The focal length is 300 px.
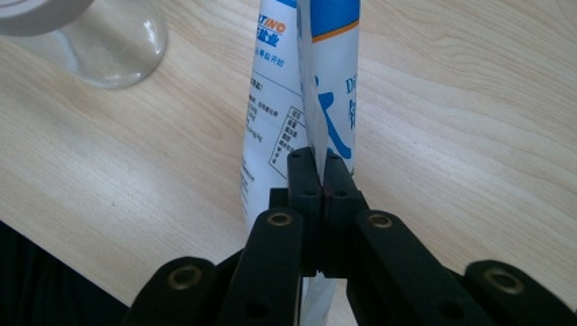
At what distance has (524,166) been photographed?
215 millimetres

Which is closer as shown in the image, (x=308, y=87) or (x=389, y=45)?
(x=308, y=87)

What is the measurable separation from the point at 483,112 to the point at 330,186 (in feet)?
0.63

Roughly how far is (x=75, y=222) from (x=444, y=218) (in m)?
0.26

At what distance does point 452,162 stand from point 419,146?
0.087 ft

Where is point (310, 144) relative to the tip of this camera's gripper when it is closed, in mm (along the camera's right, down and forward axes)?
(0, -14, 3)

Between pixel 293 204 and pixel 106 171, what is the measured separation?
0.19 metres

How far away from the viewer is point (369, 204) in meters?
0.21

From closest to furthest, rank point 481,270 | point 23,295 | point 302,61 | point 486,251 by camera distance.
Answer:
point 481,270 < point 302,61 < point 486,251 < point 23,295

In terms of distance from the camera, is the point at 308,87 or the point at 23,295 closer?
the point at 308,87

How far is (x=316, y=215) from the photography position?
0.08 meters

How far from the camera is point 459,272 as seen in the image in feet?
0.68

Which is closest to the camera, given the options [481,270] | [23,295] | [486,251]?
[481,270]

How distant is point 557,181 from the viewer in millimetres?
214

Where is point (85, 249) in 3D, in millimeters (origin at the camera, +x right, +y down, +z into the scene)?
(-144, 61, 208)

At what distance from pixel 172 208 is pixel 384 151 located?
15.8 cm

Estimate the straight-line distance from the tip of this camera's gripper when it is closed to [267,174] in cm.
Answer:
4.2

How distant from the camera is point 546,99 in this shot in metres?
0.22

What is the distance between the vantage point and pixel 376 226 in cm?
7.2

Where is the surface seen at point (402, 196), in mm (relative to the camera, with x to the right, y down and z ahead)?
(82, 24, 212)

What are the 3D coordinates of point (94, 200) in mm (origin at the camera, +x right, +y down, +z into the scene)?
(-139, 27, 211)

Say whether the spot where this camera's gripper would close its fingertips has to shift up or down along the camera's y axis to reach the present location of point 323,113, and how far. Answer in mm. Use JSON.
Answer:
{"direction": "up", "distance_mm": 24}

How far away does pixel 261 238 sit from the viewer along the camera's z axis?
66 mm

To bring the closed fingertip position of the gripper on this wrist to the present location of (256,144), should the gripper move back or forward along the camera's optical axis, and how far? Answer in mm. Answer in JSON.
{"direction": "forward", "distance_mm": 34}

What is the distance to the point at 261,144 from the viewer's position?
145mm

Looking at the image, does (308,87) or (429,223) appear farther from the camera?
(429,223)

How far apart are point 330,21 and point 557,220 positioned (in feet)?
0.76
